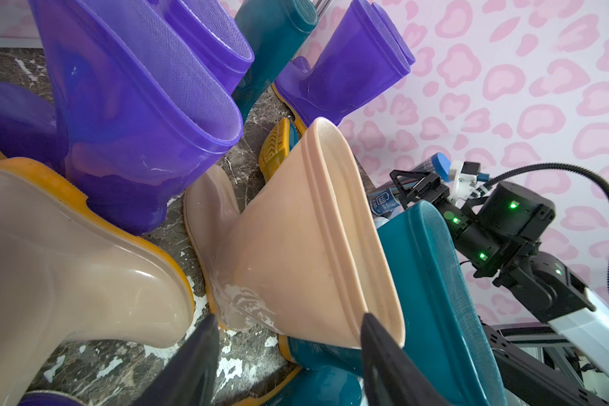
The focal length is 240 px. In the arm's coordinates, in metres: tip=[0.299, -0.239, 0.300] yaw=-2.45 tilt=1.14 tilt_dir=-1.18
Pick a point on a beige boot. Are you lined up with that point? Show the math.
Beige boot: pixel (287, 241)
Where the gripper would land if it went straight down: (164, 348)
Error right in the image ≈ 0.046 m
Error up in the image ≈ 0.067 m
Image right, in the arm's axes = (cos(yaw), sin(yaw)) = (cos(-2.45), sin(-2.45)) = (-0.770, -0.638)
Image up, in the arm's axes = (-sin(yaw), cos(yaw)) = (0.638, -0.770)
Move = error right × image right + error up × image up = 0.046 × (-0.770, -0.638) + 0.067 × (0.638, -0.770) = (0.007, -0.081) m
New position = tip + move = (0.299, -0.239) + (0.007, -0.081) = (0.306, -0.320) m
Distance to move = √(0.007² + (-0.081)²) = 0.081 m
Lined up (within 0.02 m)? 0.081 ≥ 0.02, so no
